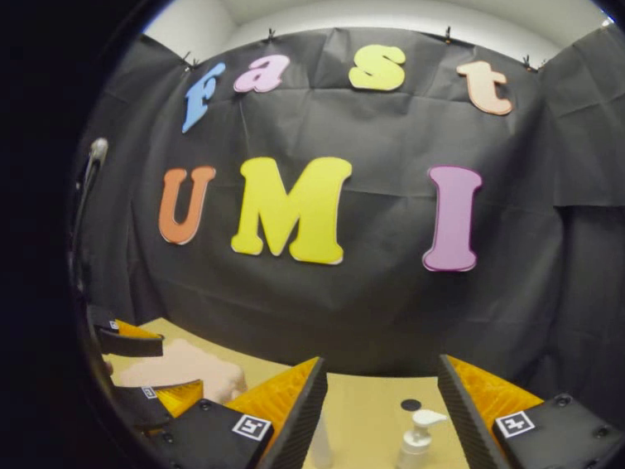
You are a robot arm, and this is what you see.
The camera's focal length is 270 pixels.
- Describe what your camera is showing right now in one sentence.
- A fisheye view past orange and black gripper fingers shows a pale tabletop with a white pump bottle on it, and colourful letters spelling "Fast UMI" on a black cloth backdrop.
- What's the camera's distance to the spot at pixel column 392, row 442 in inches?
- 15.6 inches, roughly.
- Give me the depth of the pump bottle at column 416, row 442. Give it in inches.
- Close to 10.6 inches.
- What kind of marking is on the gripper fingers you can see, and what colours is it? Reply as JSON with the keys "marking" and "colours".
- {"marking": "square fiducial tag", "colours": ["black", "white"]}
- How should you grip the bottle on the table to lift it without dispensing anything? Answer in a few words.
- By its body, not the pump.
- What's the depth to the spot at pixel column 391, row 123 in inches?
- 29.5 inches, roughly.
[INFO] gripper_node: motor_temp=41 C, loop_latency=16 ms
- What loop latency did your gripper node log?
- The logged loop latency was 16 ms.
